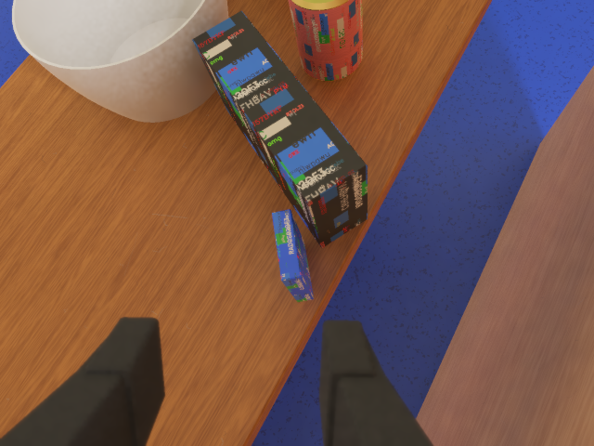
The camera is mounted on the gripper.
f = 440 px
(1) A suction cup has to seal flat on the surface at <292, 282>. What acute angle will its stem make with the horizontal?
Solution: Approximately 1 deg
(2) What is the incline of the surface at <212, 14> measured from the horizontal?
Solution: Approximately 86 deg
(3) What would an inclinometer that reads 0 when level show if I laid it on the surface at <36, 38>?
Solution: Approximately 84 deg
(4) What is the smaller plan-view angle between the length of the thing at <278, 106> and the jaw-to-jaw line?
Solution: Approximately 58 deg
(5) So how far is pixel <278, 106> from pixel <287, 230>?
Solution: Approximately 106 mm
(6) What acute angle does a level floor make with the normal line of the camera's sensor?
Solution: Approximately 67 deg
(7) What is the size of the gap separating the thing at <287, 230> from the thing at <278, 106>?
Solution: Approximately 11 mm
